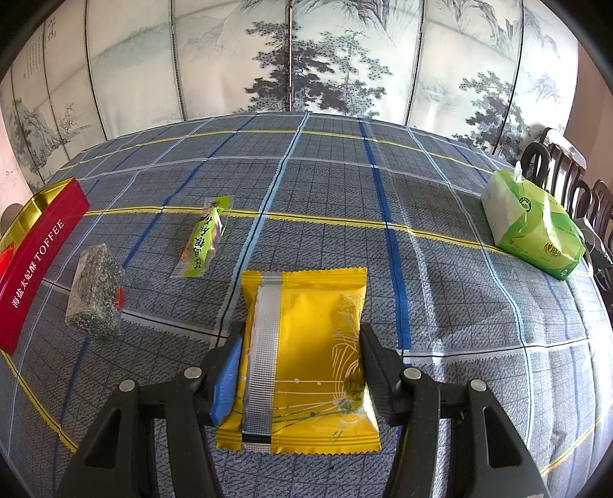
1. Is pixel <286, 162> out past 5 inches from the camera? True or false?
true
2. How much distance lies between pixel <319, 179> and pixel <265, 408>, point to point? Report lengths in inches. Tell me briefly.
Just about 8.2 inches.
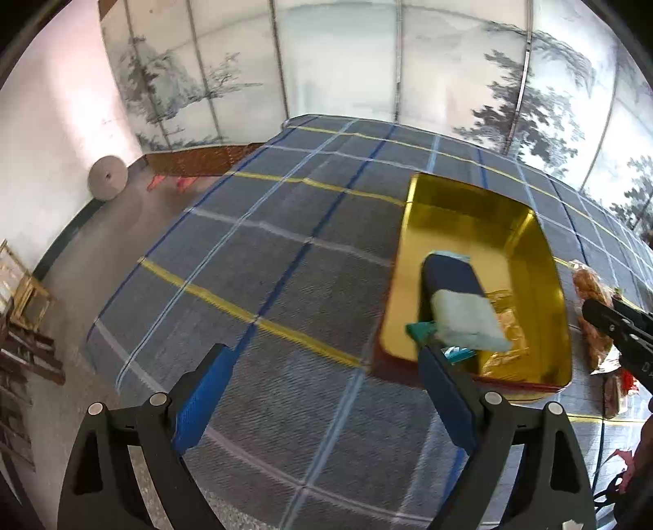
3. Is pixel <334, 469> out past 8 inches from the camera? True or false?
false
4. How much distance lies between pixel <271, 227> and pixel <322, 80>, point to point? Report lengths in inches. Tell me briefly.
Just about 36.5 inches.
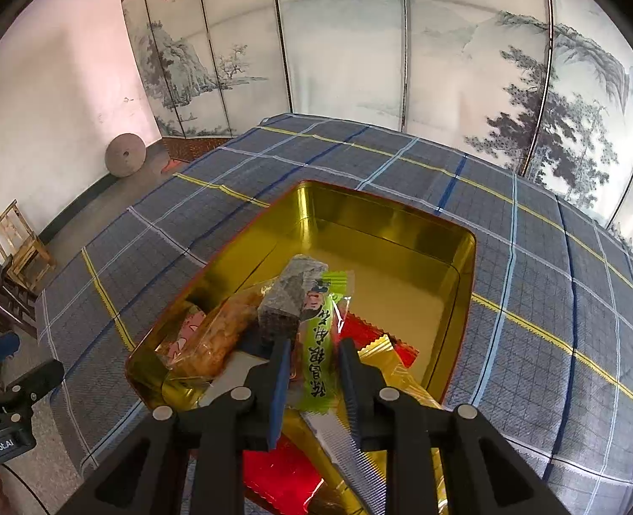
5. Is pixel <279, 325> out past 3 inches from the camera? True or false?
true
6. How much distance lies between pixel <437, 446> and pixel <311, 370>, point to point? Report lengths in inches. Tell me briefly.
Just about 2.6 inches.
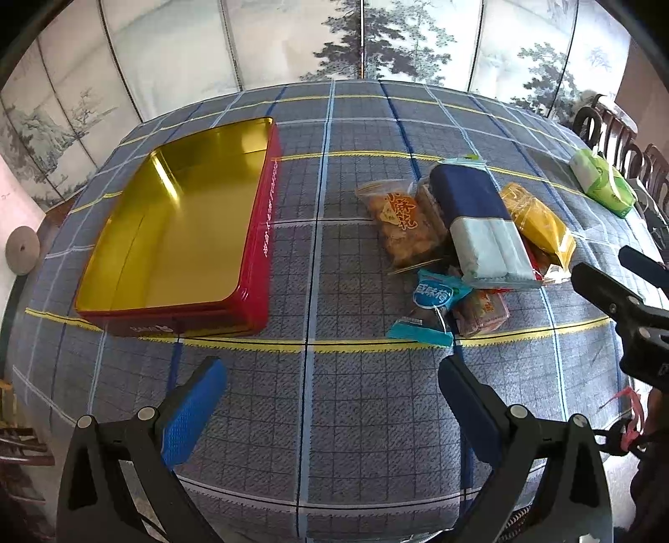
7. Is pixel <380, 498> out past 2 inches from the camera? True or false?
true
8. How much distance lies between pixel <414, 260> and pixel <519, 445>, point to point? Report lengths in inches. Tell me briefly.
Just about 5.9 inches.
